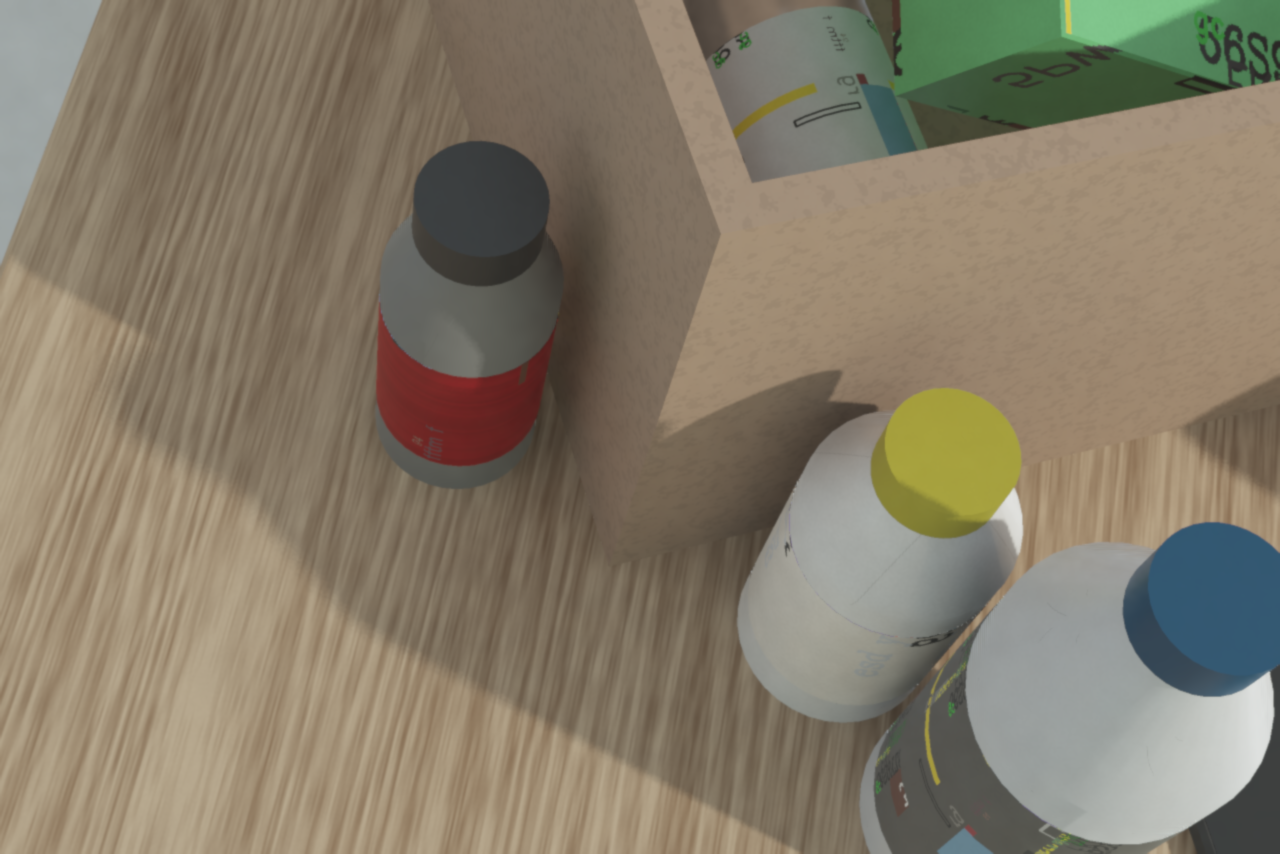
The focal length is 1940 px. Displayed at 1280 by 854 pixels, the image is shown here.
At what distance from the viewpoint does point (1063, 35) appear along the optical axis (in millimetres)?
421

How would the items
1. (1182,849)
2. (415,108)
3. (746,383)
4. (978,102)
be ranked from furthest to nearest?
1. (415,108)
2. (1182,849)
3. (978,102)
4. (746,383)

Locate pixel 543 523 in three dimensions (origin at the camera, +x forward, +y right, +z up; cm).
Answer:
(51.6, -2.6, -2.6)

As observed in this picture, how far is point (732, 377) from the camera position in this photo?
42.4cm

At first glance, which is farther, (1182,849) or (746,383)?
(1182,849)

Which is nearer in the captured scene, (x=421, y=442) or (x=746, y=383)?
(x=746, y=383)

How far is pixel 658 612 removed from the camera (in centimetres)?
50.9

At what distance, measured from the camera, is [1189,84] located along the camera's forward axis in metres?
0.455

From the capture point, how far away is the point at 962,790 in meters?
0.421

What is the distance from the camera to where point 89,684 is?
48.0 centimetres

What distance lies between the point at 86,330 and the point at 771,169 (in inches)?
7.43

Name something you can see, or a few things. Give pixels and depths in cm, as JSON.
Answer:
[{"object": "bottle", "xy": [467, 317], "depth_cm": 44.0}]

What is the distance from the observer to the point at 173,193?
1.782 ft

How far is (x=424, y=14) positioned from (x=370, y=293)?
0.097m

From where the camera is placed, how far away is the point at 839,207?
1.205 feet

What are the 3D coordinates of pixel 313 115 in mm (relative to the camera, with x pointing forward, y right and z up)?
(561, -94, 90)

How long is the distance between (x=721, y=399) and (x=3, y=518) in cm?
19.4
